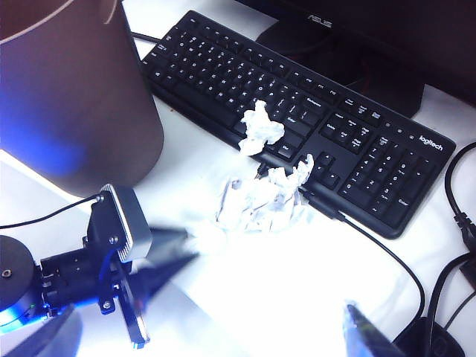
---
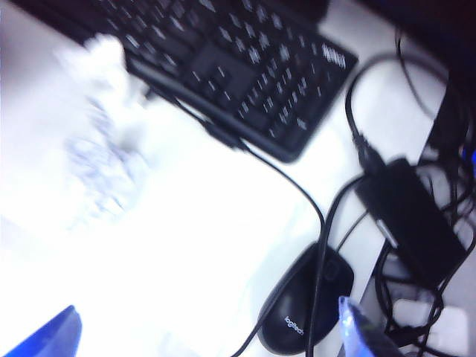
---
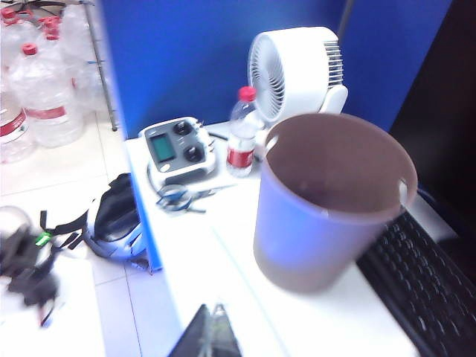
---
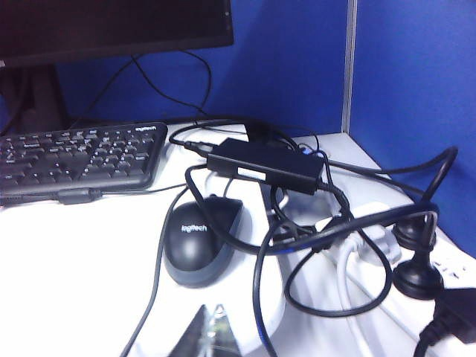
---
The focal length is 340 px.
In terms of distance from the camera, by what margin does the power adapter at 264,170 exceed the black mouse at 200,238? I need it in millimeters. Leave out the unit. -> 125
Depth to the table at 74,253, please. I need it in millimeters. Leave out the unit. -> 304
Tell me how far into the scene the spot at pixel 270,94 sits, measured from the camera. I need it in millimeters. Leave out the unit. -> 631
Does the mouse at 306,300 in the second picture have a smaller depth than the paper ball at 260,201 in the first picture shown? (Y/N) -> Y
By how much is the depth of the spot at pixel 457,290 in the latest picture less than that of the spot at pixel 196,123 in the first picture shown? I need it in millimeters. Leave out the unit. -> 252
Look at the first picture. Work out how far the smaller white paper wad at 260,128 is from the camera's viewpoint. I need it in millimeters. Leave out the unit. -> 422
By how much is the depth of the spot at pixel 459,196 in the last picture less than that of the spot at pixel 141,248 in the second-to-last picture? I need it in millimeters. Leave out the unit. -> 1013
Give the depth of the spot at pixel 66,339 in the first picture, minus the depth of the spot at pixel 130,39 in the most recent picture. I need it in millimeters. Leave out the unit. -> -345
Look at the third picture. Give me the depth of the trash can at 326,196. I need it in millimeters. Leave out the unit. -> 616
